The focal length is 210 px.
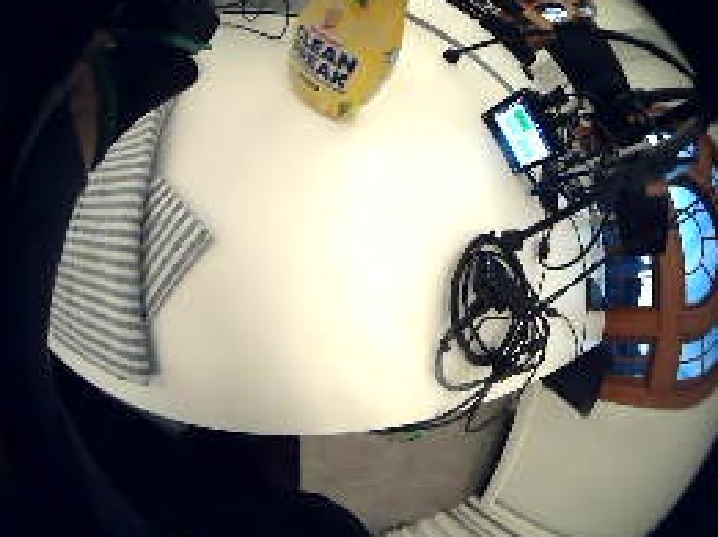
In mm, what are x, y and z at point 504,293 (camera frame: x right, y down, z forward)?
(144, 24, 176)

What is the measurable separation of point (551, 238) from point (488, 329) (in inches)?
11.41

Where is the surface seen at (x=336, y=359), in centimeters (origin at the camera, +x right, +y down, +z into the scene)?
(-2.0, 7.8, 16.9)

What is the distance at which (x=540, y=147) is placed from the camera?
22.6cm

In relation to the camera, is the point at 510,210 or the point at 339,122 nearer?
the point at 339,122

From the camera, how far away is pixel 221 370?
0.14 m

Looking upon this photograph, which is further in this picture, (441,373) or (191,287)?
(441,373)

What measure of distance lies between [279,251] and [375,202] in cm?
10.0

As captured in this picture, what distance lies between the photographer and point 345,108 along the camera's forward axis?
0.17 metres

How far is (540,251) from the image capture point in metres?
0.28

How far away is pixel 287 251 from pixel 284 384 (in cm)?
10.9

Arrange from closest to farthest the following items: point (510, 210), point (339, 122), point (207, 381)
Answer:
1. point (207, 381)
2. point (339, 122)
3. point (510, 210)

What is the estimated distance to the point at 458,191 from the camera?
23.8cm

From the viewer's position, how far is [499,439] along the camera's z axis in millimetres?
1182

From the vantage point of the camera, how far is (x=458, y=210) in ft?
0.76

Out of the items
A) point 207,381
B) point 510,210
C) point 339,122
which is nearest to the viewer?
point 207,381

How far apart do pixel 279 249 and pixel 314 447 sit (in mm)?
1354

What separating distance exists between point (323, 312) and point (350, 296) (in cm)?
2.8

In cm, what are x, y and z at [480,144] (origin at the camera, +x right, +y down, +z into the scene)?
(19.2, -20.5, 27.3)

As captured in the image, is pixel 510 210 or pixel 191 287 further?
pixel 510 210

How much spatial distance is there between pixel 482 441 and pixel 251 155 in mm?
2077

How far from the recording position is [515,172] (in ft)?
0.94

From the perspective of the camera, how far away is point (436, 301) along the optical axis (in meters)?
0.21
